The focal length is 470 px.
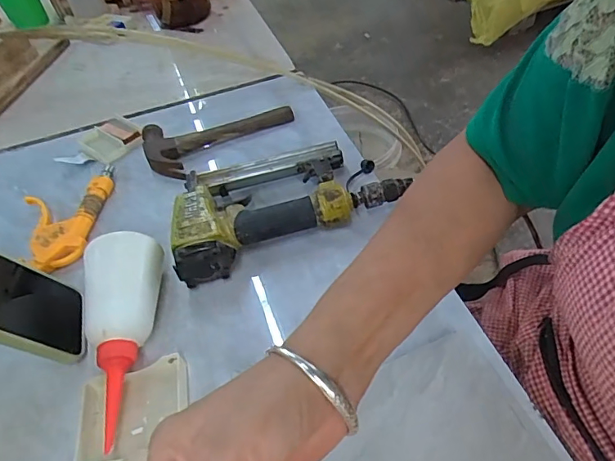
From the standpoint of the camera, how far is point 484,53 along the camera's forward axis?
1.946m

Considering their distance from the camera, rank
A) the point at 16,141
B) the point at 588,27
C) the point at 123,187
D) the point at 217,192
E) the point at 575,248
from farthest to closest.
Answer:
1. the point at 16,141
2. the point at 123,187
3. the point at 217,192
4. the point at 575,248
5. the point at 588,27

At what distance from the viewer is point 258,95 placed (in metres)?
0.714

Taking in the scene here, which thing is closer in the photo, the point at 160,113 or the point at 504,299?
the point at 504,299

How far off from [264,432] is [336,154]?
14.85 inches

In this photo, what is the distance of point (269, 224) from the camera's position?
18.19 inches

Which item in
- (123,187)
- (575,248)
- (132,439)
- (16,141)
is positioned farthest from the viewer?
(16,141)

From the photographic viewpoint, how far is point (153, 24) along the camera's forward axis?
0.908 metres

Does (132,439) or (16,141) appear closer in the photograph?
(132,439)

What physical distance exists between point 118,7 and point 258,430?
96.6 centimetres

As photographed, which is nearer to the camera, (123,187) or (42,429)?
(42,429)

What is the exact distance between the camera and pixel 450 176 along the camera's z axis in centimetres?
29.6

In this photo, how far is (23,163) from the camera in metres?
0.657

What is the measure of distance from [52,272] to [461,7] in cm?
238.2

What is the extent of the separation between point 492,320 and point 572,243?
18.6 centimetres

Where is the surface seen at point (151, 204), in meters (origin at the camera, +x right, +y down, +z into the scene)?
(-0.175, -0.030, 0.562)

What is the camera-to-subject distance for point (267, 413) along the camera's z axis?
0.194 metres

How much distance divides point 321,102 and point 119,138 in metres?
0.266

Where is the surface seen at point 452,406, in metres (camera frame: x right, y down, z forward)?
(0.108, 0.130, 0.334)

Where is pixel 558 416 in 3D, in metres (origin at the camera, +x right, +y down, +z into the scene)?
(0.182, 0.135, 0.317)

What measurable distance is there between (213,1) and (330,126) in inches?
19.77

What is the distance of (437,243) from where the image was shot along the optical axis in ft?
0.894

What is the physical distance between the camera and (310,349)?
0.224 metres
